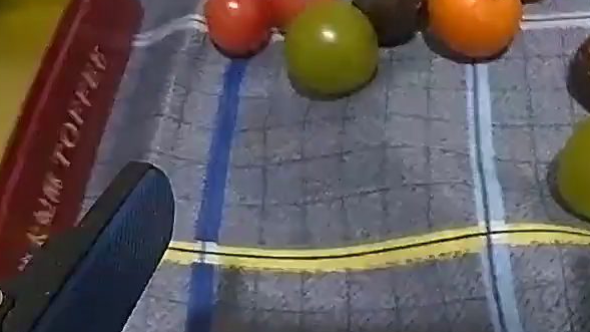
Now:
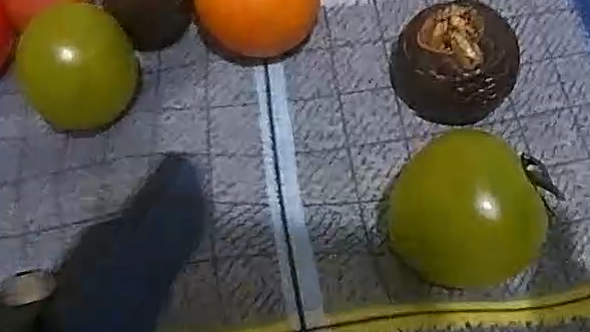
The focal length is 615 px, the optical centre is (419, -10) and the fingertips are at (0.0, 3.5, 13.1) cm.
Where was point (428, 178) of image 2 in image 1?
[587, 139]
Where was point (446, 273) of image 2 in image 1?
out of view
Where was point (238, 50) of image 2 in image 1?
[458, 49]
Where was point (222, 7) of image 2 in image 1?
[453, 15]
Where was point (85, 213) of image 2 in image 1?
[325, 151]
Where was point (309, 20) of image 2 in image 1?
[512, 34]
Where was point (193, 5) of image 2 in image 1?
[428, 13]
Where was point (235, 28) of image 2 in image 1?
[460, 32]
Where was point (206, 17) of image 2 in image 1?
[438, 22]
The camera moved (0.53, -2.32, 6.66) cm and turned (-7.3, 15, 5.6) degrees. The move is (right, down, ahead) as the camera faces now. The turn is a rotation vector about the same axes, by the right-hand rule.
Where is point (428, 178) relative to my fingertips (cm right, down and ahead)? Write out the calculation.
Same point in image 1: (587, 139)
Lens distortion: small
With the camera's turn undone = (587, 139) rotated by (7.3, -15, -5.6) degrees = (429, 45)
Shift in y = 45 - 178 = -133 px
Pixels from centre = 45 - (-10) = 55 px
Depth = (focal length · move down - pixels from centre · move ahead) / shift = (615 · (-2.32) - 55 · 6.66) / (-133) = (-1426.8 - 366.3) / (-133) = -1793.1 / (-133) = 13.5 cm
Right of the camera ≈ 0.2 cm
Down from the camera ≈ 4.3 cm
Offset = (right, down, depth) - fingertips = (0.2, 4.3, 13.5) - (0.0, 3.5, 13.1) = (0.2, 0.8, 0.4) cm
Is that point where the fingertips would close? yes
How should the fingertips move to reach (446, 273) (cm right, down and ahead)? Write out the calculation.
Same point in image 1: out of view, so can't triangulate
Estimated depth ≈ 12.4 cm
Right of the camera ≈ 0.6 cm
Down from the camera ≈ 6.2 cm
Offset = (right, down, depth) - fingertips = (0.6, 6.2, 12.4) - (0.0, 3.5, 13.1) = (0.6, 2.7, -0.7) cm
Is that point where the fingertips would close? no
